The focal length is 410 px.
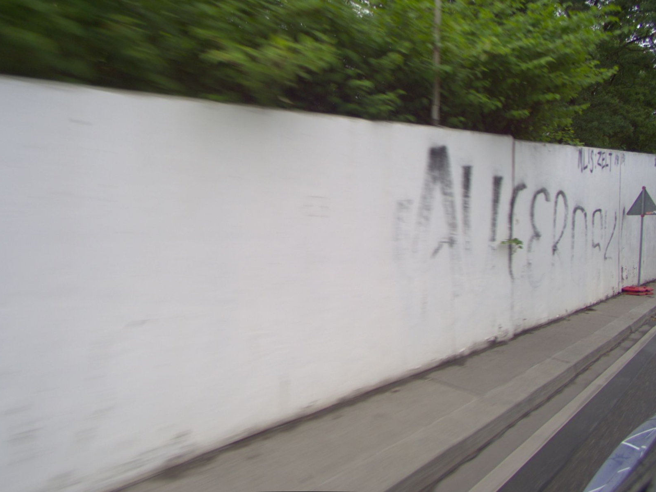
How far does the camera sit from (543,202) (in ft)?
22.5

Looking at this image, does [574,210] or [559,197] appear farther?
[574,210]

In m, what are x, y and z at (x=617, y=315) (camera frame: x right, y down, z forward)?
(5.58, 1.28, 8.17)

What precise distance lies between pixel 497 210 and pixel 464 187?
3.16 ft

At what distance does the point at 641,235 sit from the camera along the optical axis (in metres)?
13.9

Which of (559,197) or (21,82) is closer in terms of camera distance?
(21,82)

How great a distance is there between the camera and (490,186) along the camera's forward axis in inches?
216

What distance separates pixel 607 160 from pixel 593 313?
13.7ft

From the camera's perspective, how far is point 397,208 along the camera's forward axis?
4.03 m

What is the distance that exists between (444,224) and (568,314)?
15.6 ft

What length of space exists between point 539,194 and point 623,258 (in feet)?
23.8

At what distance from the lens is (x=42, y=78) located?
6.46 feet

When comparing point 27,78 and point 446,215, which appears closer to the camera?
point 27,78

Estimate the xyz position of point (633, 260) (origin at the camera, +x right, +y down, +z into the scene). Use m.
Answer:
(9.39, 0.41, 13.02)

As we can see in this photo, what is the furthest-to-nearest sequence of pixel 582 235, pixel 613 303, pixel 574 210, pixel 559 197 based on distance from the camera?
pixel 613 303
pixel 582 235
pixel 574 210
pixel 559 197

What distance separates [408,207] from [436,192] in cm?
54

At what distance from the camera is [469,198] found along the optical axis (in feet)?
16.6

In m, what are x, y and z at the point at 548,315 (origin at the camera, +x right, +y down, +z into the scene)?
(3.71, 1.12, 7.07)

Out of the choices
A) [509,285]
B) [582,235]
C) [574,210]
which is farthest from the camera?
[582,235]

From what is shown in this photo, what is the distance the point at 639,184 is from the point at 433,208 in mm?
12835

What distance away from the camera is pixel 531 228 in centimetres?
653

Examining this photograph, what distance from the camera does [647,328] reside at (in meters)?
7.73

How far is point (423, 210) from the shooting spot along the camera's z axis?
436cm
